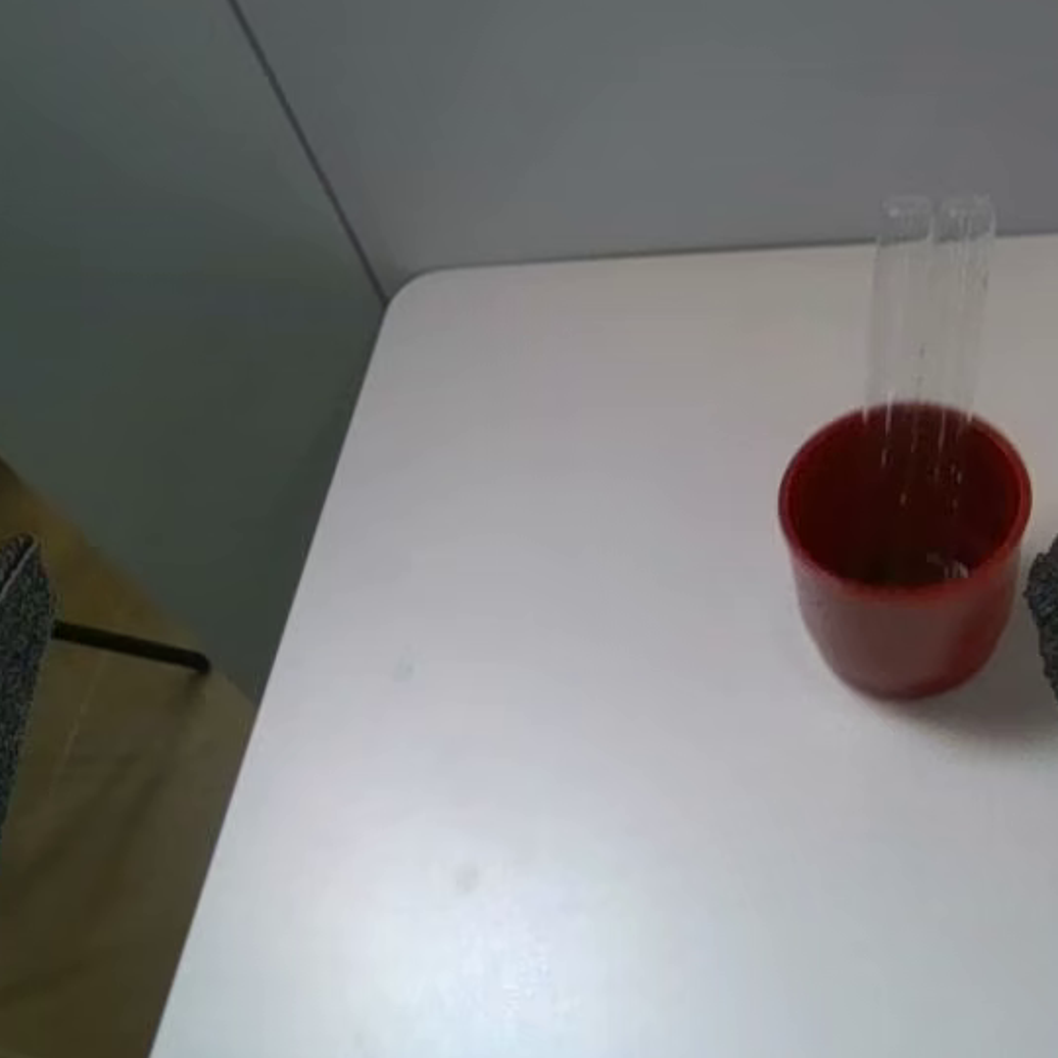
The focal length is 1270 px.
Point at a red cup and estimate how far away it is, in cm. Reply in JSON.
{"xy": [904, 529], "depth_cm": 49.8}
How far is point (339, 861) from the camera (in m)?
0.54
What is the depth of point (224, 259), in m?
0.73
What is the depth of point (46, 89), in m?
0.64
